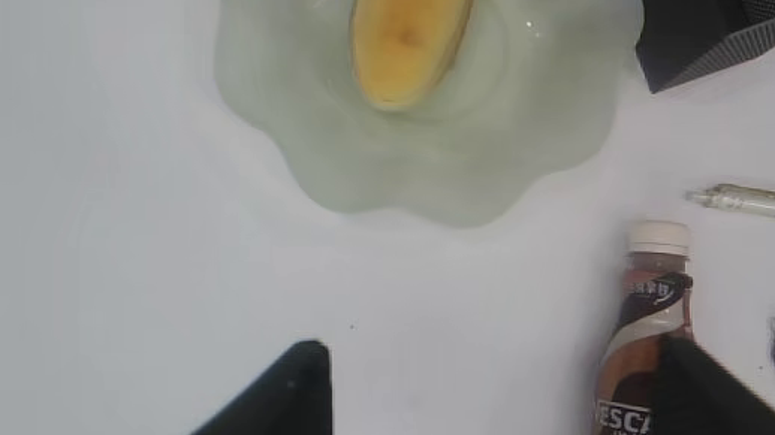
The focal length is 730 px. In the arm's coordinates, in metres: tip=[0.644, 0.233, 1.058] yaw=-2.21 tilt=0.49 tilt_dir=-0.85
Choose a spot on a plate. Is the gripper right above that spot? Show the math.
Plate: at (519, 111)
Where the gripper would land: (428, 312)
Error right in the image ≈ 0.050 m
Error up in the image ≈ 0.114 m
Image right, in the arm's axes = (cos(yaw), sin(yaw)) = (cos(-2.21), sin(-2.21)) = (-0.597, -0.803)
Image up, in the arm's axes = (-sin(yaw), cos(yaw)) = (0.803, -0.597)
Move = error right × image right + error up × image up = 0.050 × (-0.597, -0.803) + 0.114 × (0.803, -0.597) = (0.062, -0.108) m
Target = tip + move = (0.644, 0.233) + (0.062, -0.108) = (0.706, 0.125) m
Distance to move = √(0.062² + (-0.108)²) = 0.125 m
Lined up (within 0.02 m)? 0.125 ≥ 0.02, so no
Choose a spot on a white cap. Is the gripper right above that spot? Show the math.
White cap: at (653, 236)
Where the gripper would land: (428, 312)
Error right in the image ≈ 0.115 m
Error up in the image ≈ 0.041 m
Image right, in the arm's axes = (cos(yaw), sin(yaw)) = (cos(-2.21), sin(-2.21)) = (-0.597, -0.803)
Image up, in the arm's axes = (-sin(yaw), cos(yaw)) = (0.803, -0.597)
Move = error right × image right + error up × image up = 0.115 × (-0.597, -0.803) + 0.041 × (0.803, -0.597) = (-0.036, -0.117) m
Target = tip + move = (0.644, 0.233) + (-0.036, -0.117) = (0.608, 0.116) m
Distance to move = √((-0.036)² + (-0.117)²) = 0.122 m
Lined up (within 0.02 m)? 0.122 ≥ 0.02, so no
